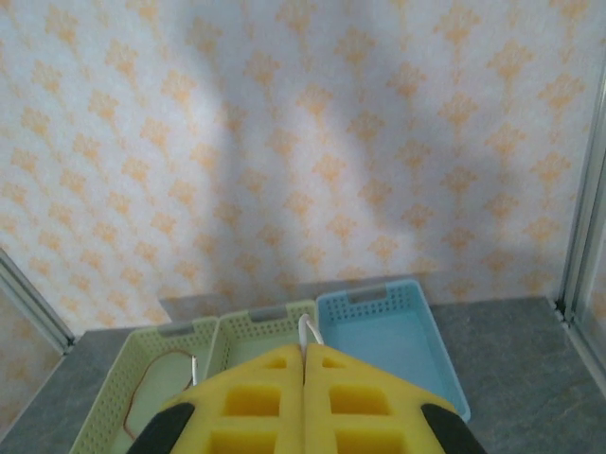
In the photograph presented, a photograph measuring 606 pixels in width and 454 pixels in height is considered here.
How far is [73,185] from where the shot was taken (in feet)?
2.384

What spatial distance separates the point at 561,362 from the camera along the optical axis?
24.28 inches

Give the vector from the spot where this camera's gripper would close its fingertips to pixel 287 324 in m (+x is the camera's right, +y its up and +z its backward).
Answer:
(-0.041, -0.178, -0.687)

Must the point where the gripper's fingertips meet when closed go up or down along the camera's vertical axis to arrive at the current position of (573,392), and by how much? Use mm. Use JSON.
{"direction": "down", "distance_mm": 229}

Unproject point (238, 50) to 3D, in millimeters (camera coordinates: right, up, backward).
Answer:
(-104, 263, -557)

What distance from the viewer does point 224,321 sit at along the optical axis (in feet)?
2.531

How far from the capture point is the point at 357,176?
653 mm

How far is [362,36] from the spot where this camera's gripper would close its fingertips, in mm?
538

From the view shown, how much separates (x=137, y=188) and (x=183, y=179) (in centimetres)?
9.9

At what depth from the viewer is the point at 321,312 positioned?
0.762 m

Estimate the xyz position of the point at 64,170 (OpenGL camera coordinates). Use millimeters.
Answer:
(-467, 103, -709)

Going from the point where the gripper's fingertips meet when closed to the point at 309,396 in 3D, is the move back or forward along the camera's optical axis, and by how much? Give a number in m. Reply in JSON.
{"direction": "back", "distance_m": 0.028}

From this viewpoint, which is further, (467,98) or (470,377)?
(470,377)

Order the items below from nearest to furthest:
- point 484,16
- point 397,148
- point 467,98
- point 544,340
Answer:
1. point 484,16
2. point 467,98
3. point 397,148
4. point 544,340

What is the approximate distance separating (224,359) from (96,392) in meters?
0.307

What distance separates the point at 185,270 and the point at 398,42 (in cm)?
61.4

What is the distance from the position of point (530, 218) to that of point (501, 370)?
0.889 ft

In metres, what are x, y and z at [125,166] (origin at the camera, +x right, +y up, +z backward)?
(-0.340, 0.107, -0.691)

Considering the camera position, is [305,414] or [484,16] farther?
[484,16]

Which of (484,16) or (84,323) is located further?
(84,323)

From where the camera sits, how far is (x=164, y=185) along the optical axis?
0.704 m

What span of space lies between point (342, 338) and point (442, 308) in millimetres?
218

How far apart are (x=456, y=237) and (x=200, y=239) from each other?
1.673ft

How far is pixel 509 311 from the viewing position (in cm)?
72.4

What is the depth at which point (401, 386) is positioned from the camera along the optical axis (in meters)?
0.070

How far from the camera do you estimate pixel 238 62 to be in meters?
0.567

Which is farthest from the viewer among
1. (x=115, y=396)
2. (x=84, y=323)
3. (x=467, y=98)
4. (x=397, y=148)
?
(x=84, y=323)
